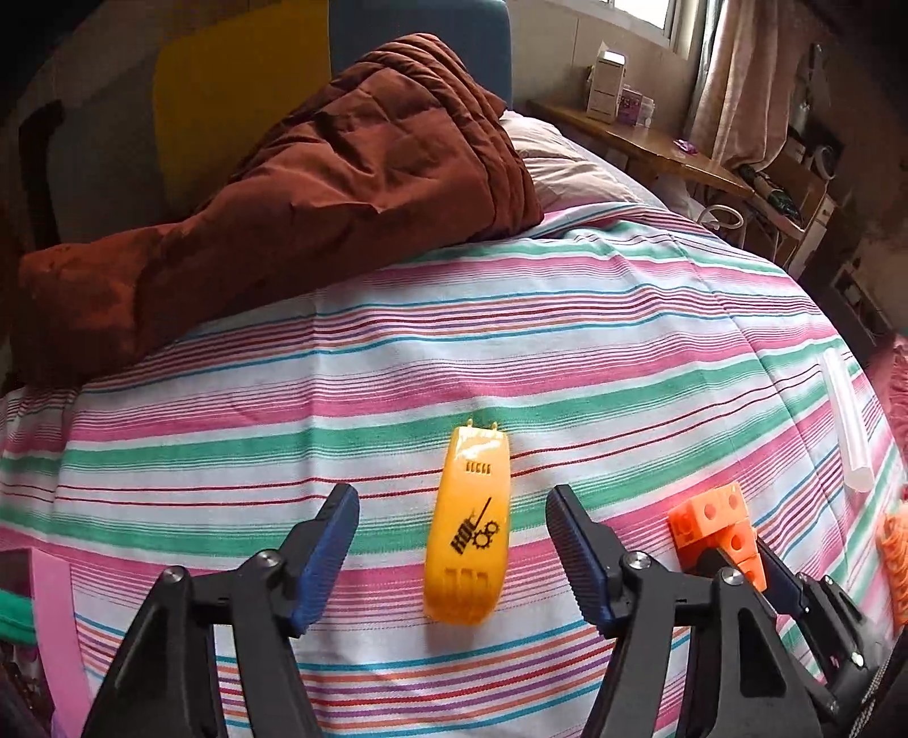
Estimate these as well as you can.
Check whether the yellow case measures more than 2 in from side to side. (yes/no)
No.
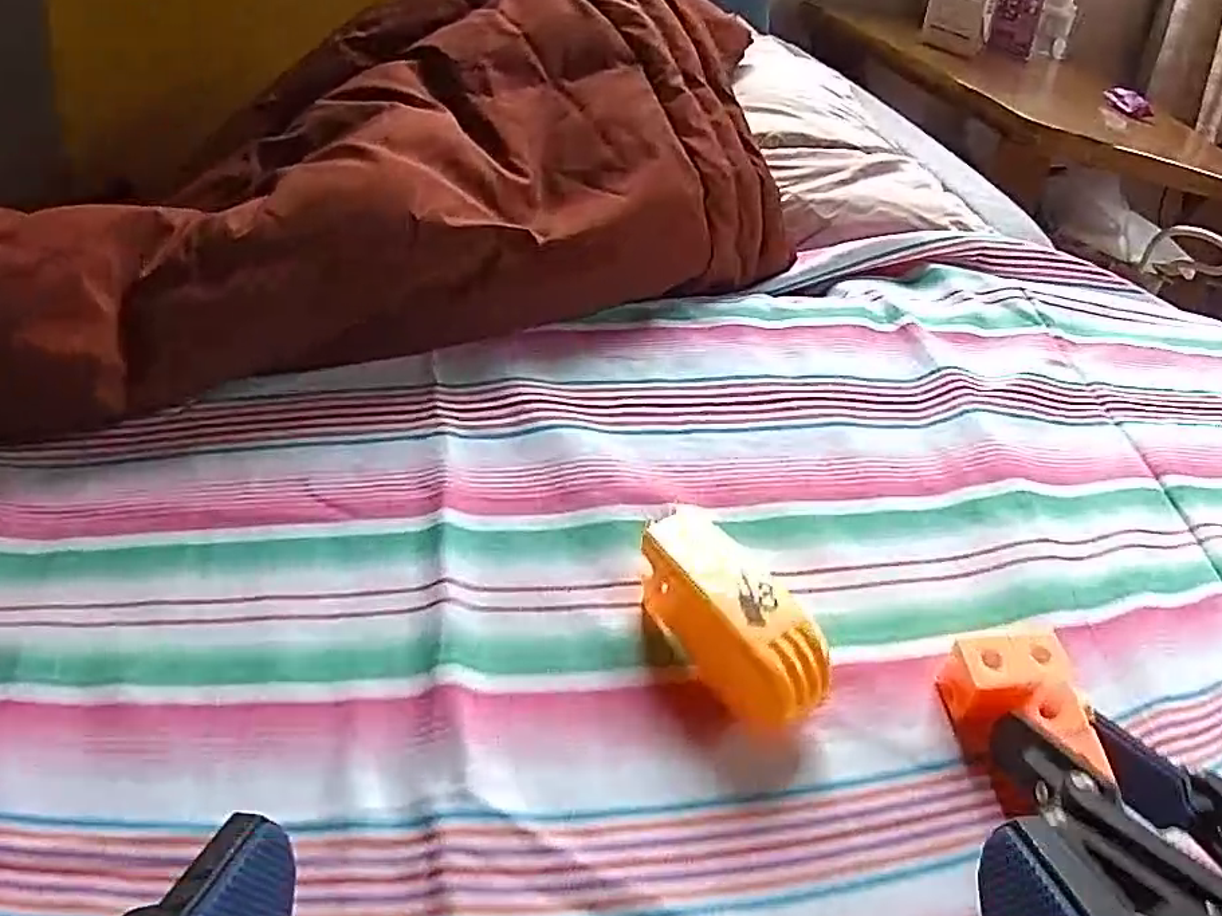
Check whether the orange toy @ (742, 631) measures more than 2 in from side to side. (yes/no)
No.
